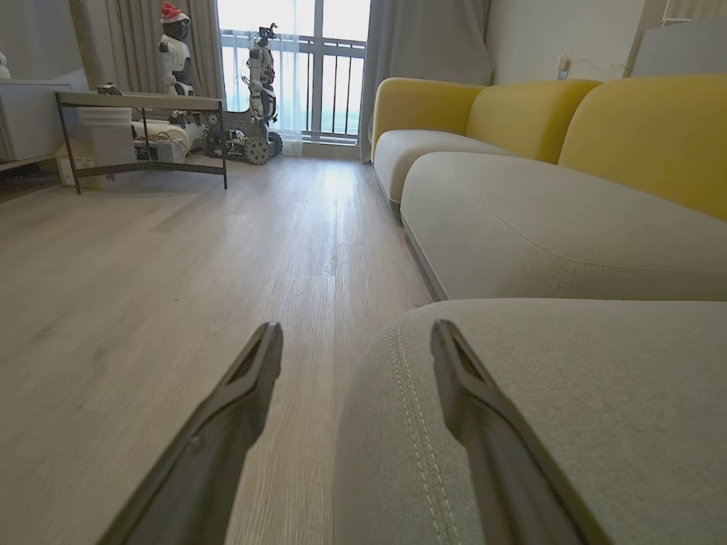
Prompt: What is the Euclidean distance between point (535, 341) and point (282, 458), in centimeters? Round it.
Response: Roughly 46 cm.

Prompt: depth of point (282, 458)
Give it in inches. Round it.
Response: 23 in, roughly.

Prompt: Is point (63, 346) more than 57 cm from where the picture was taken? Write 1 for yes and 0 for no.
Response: 1

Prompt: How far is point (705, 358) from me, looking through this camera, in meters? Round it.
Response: It's 0.28 m away.

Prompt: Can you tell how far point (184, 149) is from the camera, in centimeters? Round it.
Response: That's 264 cm.

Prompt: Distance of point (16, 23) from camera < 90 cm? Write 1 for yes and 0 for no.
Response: 0

